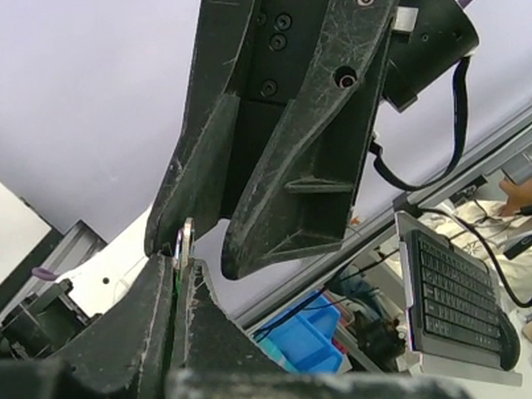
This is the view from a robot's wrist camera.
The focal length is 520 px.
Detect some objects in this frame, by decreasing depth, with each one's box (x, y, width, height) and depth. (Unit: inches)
blue plastic bin: [265, 295, 78, 78]; 40.5 in
black keyboard: [407, 230, 95, 124]; 26.8 in

